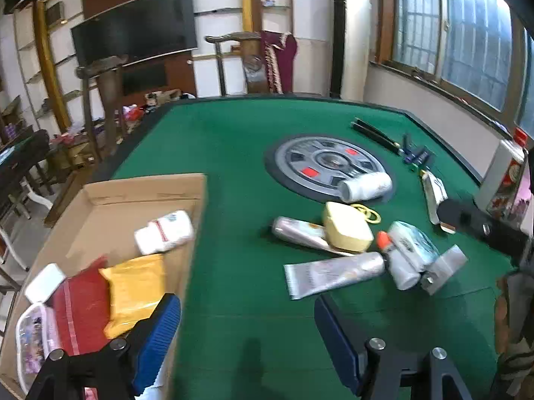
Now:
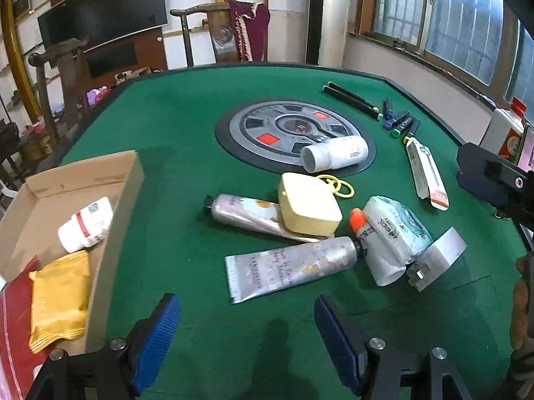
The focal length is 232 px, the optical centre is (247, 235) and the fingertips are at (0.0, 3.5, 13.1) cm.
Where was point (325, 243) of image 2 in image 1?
[360, 257]
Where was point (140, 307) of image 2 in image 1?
[212, 303]
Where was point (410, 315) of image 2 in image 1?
[423, 312]
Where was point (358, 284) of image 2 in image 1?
[383, 288]
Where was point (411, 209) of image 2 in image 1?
[424, 232]
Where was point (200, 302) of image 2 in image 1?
[264, 299]
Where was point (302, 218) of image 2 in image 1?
[344, 237]
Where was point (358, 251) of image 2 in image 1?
[385, 263]
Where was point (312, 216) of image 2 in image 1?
[351, 237]
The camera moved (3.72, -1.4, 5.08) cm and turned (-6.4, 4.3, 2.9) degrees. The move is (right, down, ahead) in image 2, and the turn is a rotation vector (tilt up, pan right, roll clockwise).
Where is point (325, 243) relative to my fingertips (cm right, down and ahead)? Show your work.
In image 1: (360, 257)
Lens distortion: small
Without the rotation = (360, 257) rotated by (6.4, -4.3, -2.9) degrees = (339, 226)
Parallax in y = 226 - 243 = -17 px
Pixels from centre = 226 - 235 = -9 px
Depth = (focal length · move down - pixels from centre · move ahead) / parallax = (232 · (-1.4) - (-9) · 5.08) / (-17) = (-324.8 - (-45.72)) / (-17) = -279.08 / (-17) = 16.4 cm
Right of the camera ≈ 5.7 cm
Down from the camera ≈ 0.6 cm
Offset = (right, down, depth) - fingertips = (5.7, 0.6, 16.4) - (0.0, 3.5, 13.1) = (5.7, -2.9, 3.3) cm
Would closing now pinch that exact spot? no
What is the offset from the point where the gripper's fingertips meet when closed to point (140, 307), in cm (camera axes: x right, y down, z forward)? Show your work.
In image 1: (212, 303)
Lens distortion: too large to triangulate
Depth by eye ≈ 15.7 cm
Right of the camera ≈ -8.2 cm
Down from the camera ≈ 5.5 cm
Offset = (right, down, depth) - fingertips = (-8.2, 5.5, 15.7) - (0.0, 3.5, 13.1) = (-8.2, 2.0, 2.6) cm
Would closing now pinch that exact spot? no
